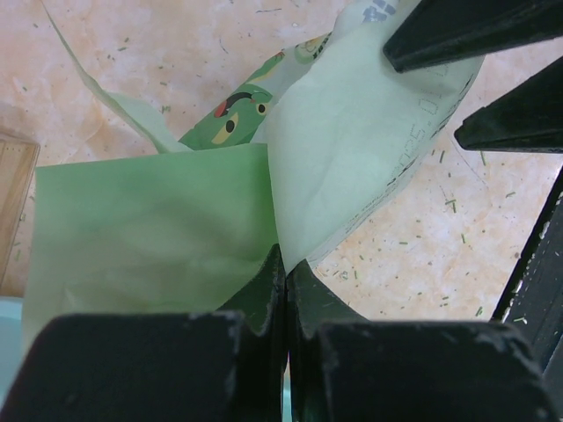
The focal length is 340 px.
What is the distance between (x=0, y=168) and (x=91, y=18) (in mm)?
165

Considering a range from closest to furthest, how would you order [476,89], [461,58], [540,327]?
[461,58] < [476,89] < [540,327]

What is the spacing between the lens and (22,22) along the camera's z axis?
33.0 cm

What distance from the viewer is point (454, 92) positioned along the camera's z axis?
125mm

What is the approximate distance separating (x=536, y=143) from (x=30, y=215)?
42.2 cm

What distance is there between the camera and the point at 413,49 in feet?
0.363

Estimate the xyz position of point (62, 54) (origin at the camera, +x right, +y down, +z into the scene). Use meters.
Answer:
(-0.220, -0.154, 0.333)

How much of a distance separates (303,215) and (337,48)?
0.194 ft

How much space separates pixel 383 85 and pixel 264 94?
0.452ft

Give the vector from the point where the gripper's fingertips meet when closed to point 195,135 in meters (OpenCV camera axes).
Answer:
(-0.070, -0.077, 0.112)

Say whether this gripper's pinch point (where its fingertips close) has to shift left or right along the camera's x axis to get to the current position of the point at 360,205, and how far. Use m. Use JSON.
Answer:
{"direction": "right", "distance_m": 0.026}

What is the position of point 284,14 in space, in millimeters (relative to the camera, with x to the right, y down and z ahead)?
(-1, -190, 329)

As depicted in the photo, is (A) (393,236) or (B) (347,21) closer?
(B) (347,21)

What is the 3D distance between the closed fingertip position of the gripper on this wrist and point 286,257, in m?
0.026

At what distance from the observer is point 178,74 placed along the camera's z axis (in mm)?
335

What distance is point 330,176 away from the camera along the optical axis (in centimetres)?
11.9

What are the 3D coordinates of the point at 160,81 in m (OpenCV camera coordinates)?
(-0.123, -0.128, 0.336)

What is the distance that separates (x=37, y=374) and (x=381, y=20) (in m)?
0.133

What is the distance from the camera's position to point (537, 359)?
14.31 inches

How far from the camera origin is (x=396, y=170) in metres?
0.123

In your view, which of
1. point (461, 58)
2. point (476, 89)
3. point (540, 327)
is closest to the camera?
point (461, 58)

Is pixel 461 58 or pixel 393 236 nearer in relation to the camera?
pixel 461 58

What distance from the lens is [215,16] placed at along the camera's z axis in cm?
33.0

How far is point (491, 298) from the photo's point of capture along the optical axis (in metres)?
0.360

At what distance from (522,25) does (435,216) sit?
0.284 m

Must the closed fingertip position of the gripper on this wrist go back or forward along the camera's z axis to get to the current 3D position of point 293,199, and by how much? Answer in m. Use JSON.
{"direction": "back", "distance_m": 0.031}

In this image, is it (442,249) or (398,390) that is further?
(442,249)
